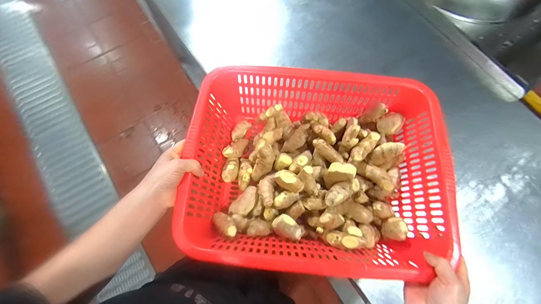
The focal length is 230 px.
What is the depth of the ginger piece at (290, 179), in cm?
41.8
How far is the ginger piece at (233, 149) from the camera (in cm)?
48.4
